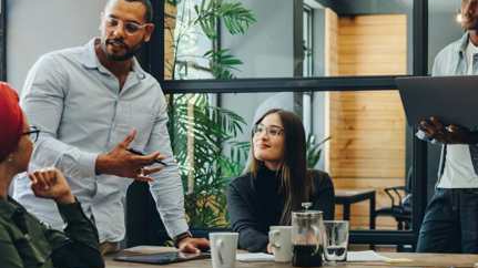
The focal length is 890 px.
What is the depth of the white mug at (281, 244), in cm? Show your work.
Opposite edges: (280, 225), (280, 262)
Real size: about 11.3 cm
Size in pixels = 262 - 225 = 37 px
Depth = focal length * real size / size in pixels = 890 * 11.3 / 37 = 271.8 cm
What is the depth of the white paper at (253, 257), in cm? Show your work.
Opposite edges: (236, 257), (274, 257)
Real size: about 12.2 cm
Size in pixels = 274 - 236 = 38 px
Depth = focal length * real size / size in pixels = 890 * 12.2 / 38 = 285.7 cm
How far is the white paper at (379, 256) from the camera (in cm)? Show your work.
Opposite edges: (346, 258), (412, 259)
Real size: about 20.7 cm
Size in pixels = sqrt((412 - 346)^2 + (259 - 258)^2) = 66 px
Depth = focal length * real size / size in pixels = 890 * 20.7 / 66 = 279.1 cm
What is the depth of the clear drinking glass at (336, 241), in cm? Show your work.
Opposite edges: (336, 220), (336, 262)
Real size: about 12.8 cm
Size in pixels = 262 - 220 = 42 px
Depth = focal length * real size / size in pixels = 890 * 12.8 / 42 = 271.2 cm
